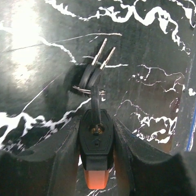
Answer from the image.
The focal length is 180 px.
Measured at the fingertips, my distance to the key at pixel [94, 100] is 3 cm.
